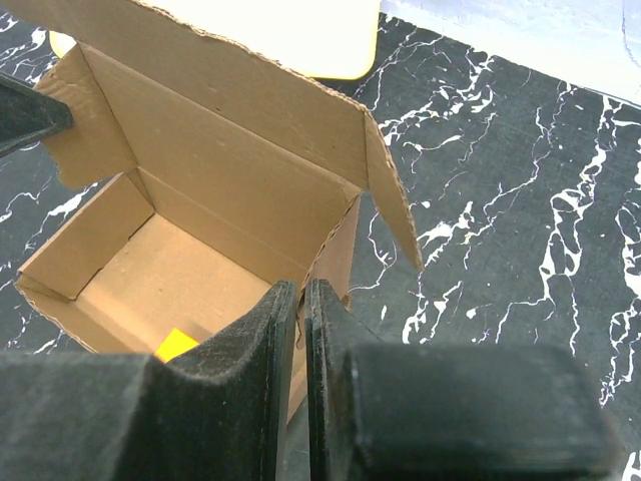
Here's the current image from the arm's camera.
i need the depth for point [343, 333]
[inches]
I'd estimate 3.4 inches.
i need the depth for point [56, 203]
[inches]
I'd estimate 12.6 inches.
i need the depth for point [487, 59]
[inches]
I'd estimate 15.1 inches.
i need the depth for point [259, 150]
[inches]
I'd estimate 6.8 inches.
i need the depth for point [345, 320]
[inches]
I'd estimate 3.8 inches.
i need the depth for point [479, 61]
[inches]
I'd estimate 15.1 inches.
